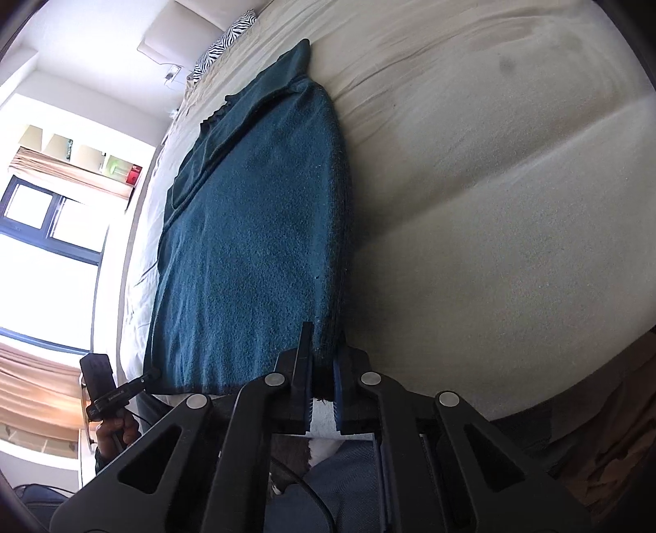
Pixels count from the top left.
Operator: Need depth of the point at (205, 272) from the camera.
Robot: 27.2 cm or so.
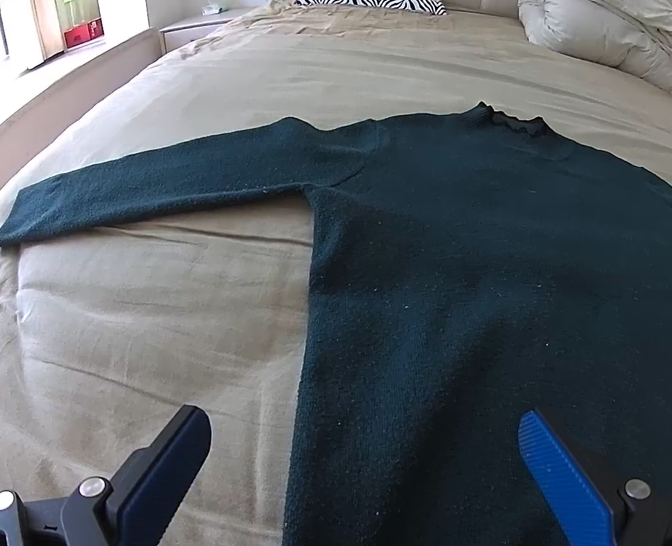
Operator: Need depth of the point at (62, 172) from the camera.
Robot: 35.3 cm or so.
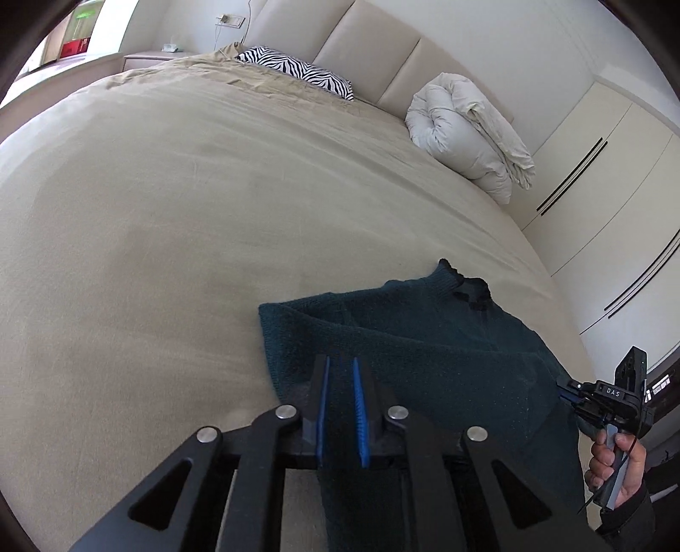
Operator: Need depth of the point at (231, 339) from the camera.
Robot: 12.5 cm or so.
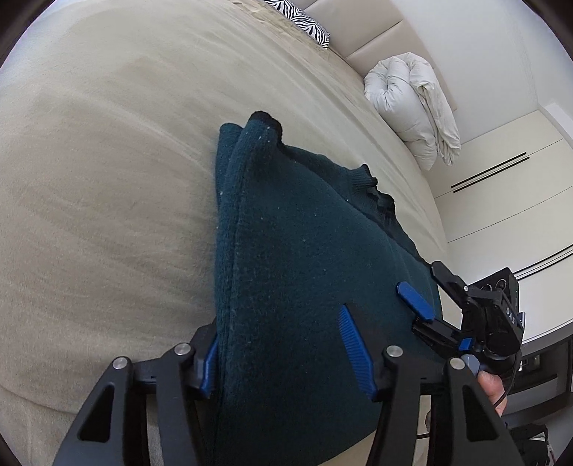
Operator: Need depth of the point at (251, 172) from the camera.
Robot: 12.6 cm or so.
